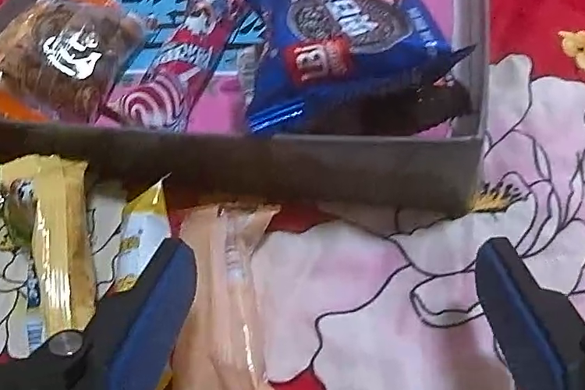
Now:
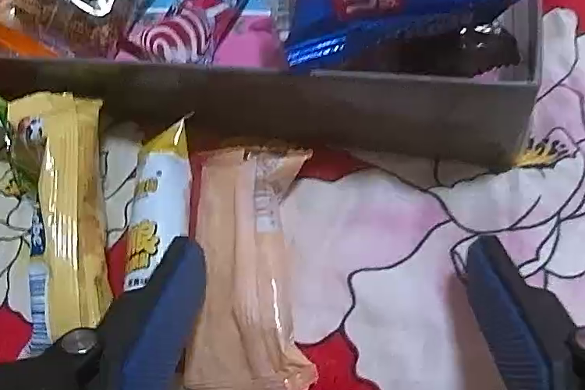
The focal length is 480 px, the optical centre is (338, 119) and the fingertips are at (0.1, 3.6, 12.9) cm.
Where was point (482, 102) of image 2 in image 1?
[437, 153]
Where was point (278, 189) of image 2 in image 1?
[249, 242]
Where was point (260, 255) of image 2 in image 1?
[233, 304]
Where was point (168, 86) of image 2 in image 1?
[148, 148]
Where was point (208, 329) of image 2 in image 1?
[189, 371]
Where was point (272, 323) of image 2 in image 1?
[245, 365]
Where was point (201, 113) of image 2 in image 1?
[178, 173]
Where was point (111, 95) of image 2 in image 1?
[95, 157]
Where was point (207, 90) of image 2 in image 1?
[184, 150]
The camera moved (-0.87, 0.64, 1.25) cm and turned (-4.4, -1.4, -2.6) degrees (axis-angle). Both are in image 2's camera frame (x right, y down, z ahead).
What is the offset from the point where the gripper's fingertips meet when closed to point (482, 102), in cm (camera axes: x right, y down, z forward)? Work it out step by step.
In image 1: (437, 153)
Lens distortion: too large to triangulate
Depth ≈ 12.6 cm
Right of the camera = (x - centre x) × depth / focal length = (482 - 338) × 12.6 / 480 = 3.8 cm
Down from the camera = (y - centre y) × depth / focal length = (102 - 119) × 12.6 / 480 = -0.4 cm
Offset = (right, down, depth) - fingertips = (3.8, -0.4, 12.6) - (0.1, 3.6, 12.9) = (3.7, -4.0, -0.3) cm
Between the fingers? no
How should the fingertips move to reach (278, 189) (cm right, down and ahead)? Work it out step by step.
In image 1: (249, 242)
Lens distortion: too large to triangulate
Depth ≈ 13.9 cm
Right of the camera = (x - centre x) × depth / focal length = (278 - 338) × 13.9 / 480 = -1.7 cm
Down from the camera = (y - centre y) × depth / focal length = (189 - 119) × 13.9 / 480 = 2.0 cm
Offset = (right, down, depth) - fingertips = (-1.7, 2.0, 13.9) - (0.1, 3.6, 12.9) = (-1.8, -1.6, 1.0) cm
Between the fingers? maybe
